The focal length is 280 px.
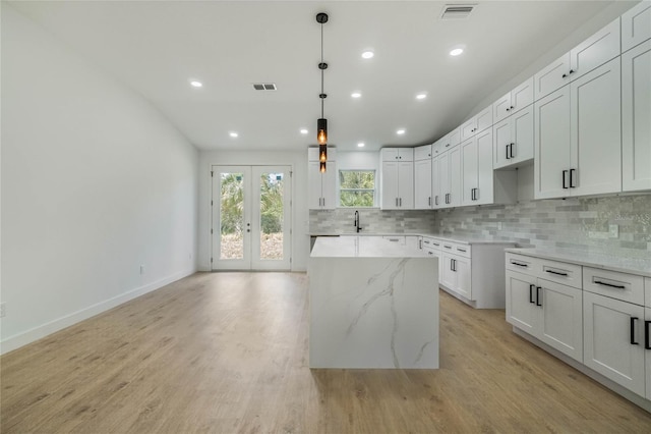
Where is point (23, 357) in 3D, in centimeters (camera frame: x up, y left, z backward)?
(-116, 250, -233)

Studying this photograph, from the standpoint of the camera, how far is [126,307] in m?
3.67

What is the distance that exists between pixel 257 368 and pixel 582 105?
3343 millimetres

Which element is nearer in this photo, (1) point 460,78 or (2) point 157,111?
(1) point 460,78

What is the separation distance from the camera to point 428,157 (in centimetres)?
564

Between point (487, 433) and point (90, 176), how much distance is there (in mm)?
4346

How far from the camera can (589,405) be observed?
1748 millimetres

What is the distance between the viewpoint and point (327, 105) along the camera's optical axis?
4.32 metres

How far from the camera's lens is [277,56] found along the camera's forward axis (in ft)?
10.3

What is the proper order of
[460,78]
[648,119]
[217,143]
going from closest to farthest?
[648,119] → [460,78] → [217,143]

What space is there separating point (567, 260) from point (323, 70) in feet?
10.1

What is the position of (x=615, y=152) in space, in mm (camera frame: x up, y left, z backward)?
(463, -2084, -2020)

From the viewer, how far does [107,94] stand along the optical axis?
3.53 metres

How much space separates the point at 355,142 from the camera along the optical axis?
577cm

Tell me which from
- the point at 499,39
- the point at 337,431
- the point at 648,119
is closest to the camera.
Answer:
the point at 337,431

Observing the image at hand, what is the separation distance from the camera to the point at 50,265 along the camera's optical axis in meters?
2.82

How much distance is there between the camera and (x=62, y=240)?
2.95m

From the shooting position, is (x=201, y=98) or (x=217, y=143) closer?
(x=201, y=98)

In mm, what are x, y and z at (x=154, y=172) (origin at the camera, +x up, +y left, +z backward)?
(712, 2759, -4531)

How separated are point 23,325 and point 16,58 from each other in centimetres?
240

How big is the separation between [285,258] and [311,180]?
185 cm

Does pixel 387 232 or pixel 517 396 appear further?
pixel 387 232

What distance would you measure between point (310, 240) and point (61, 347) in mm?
3994
